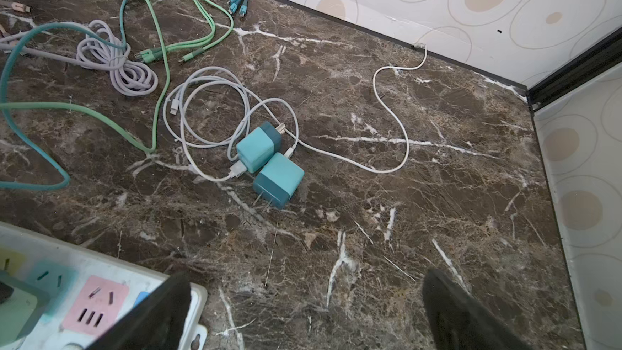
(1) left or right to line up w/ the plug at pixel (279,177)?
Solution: left
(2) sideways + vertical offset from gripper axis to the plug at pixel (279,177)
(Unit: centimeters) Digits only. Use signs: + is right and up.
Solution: [-2.6, -5.6]
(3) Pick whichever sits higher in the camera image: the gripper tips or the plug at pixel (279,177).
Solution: The plug at pixel (279,177).
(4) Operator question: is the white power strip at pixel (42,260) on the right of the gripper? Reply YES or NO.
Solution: NO.
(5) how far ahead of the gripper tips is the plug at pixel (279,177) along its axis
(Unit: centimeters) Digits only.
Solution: 15.3
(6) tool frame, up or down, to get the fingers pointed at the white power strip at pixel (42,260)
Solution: down
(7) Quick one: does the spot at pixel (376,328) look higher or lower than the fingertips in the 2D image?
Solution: Lower.
